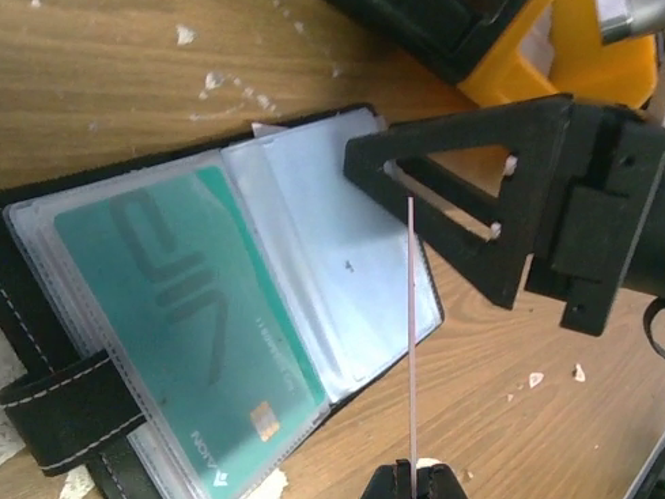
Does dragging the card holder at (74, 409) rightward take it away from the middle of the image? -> no
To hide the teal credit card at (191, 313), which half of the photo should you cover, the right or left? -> left
